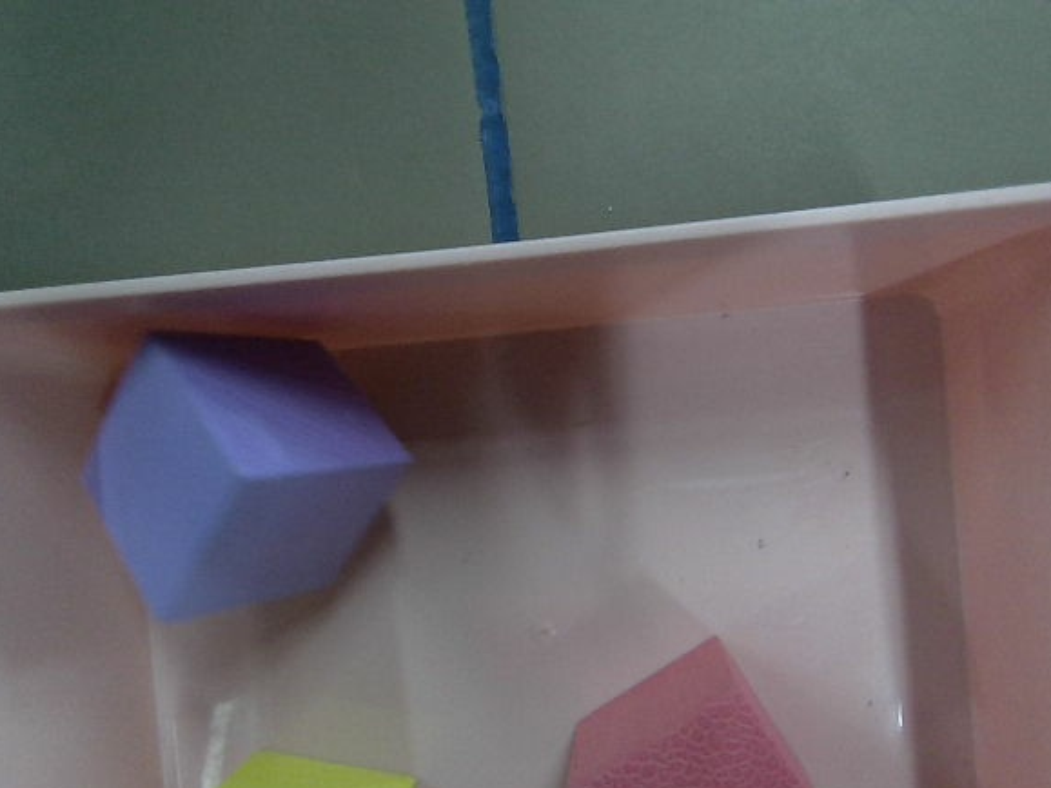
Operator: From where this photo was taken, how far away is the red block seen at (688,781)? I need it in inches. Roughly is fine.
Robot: Estimated at 10 in.
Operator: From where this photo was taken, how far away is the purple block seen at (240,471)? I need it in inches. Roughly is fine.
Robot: Estimated at 9 in.
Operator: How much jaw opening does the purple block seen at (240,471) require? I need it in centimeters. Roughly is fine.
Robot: About 9 cm.
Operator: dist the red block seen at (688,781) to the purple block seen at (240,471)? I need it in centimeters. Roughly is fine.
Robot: Looks like 16 cm.
